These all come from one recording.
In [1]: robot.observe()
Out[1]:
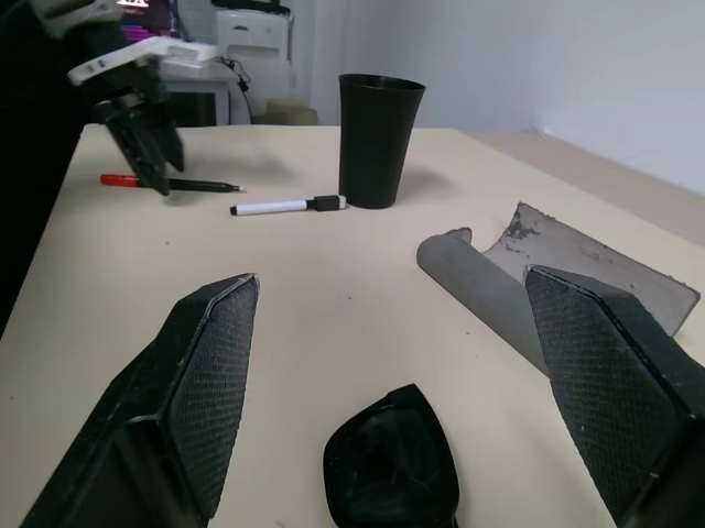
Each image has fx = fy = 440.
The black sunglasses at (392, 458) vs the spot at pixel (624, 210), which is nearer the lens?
That's the black sunglasses at (392, 458).
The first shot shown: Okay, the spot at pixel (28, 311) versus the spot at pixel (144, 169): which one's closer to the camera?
Pretty sure it's the spot at pixel (28, 311).
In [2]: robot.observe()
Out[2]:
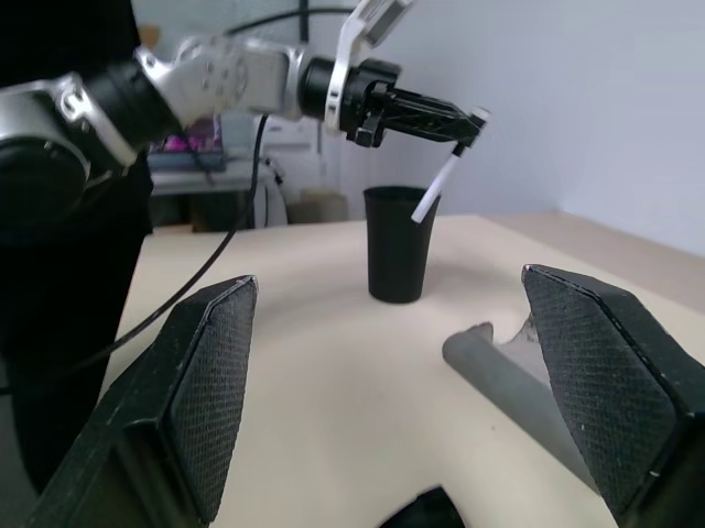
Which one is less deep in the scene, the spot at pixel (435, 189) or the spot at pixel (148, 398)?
The spot at pixel (148, 398) is closer to the camera.
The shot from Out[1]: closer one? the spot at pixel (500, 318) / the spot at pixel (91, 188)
The closer one is the spot at pixel (500, 318).
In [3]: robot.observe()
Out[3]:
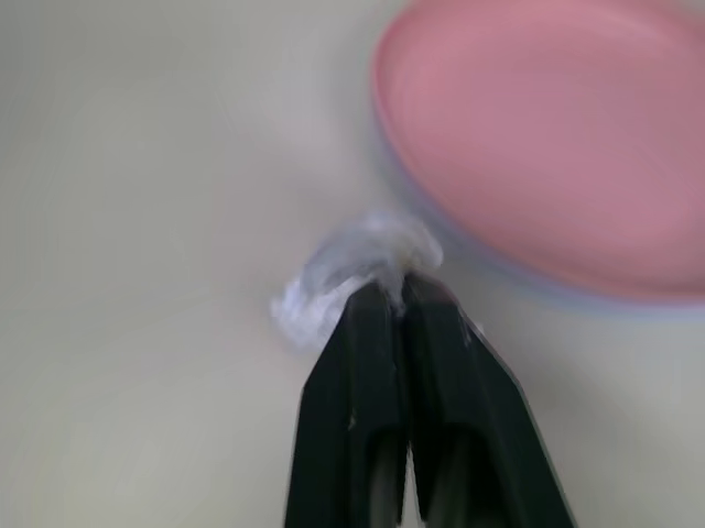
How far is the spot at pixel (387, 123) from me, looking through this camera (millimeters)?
203mm from the camera.
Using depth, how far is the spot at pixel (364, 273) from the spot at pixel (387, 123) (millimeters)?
Estimated: 128mm.
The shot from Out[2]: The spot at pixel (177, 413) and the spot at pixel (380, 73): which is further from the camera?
The spot at pixel (380, 73) is further away.
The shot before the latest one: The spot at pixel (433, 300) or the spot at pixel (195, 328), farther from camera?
The spot at pixel (433, 300), it's more distant.
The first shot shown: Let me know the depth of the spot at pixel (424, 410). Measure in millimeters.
I'd estimate 196mm.
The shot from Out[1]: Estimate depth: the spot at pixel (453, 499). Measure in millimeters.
167mm.
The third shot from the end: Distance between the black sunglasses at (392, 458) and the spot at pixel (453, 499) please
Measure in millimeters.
Around 28mm, point to point.
